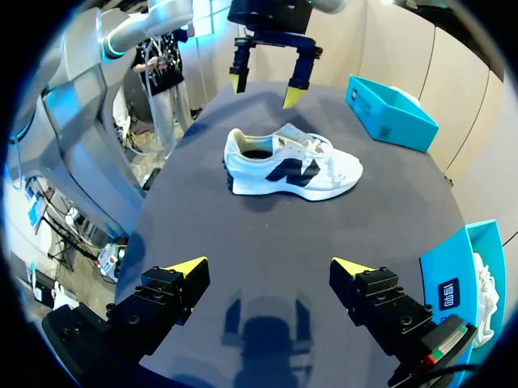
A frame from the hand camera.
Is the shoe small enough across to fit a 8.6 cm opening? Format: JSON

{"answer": false}

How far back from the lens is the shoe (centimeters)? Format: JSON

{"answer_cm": 29}

